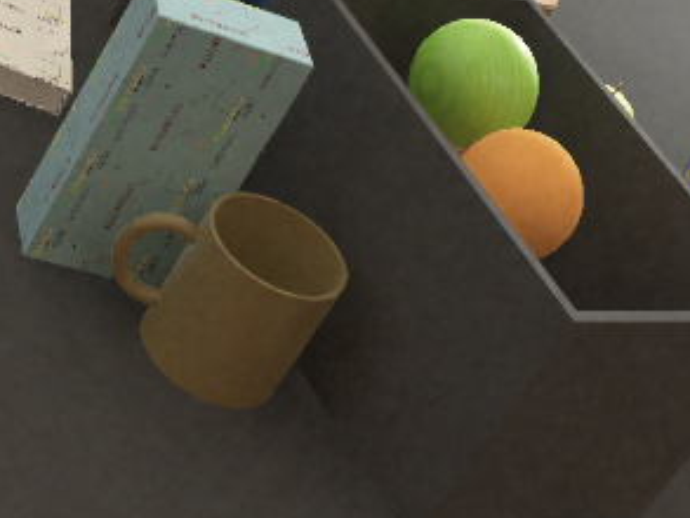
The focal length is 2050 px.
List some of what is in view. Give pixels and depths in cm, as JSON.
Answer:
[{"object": "box", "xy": [161, 125], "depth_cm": 110.3}]

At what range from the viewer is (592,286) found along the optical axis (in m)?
1.282

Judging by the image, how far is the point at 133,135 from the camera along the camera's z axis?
3.620ft

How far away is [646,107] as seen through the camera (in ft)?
5.705

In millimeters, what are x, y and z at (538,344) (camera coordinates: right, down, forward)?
(100, 44, 1058)

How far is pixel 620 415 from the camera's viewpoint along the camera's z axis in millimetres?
1145

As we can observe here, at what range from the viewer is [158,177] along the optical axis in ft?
3.697

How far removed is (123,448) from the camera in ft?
3.491

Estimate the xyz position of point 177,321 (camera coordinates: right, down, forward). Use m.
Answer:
(-0.090, 0.034, 1.115)

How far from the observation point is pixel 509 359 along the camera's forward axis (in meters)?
1.072

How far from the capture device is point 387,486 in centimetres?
113.9
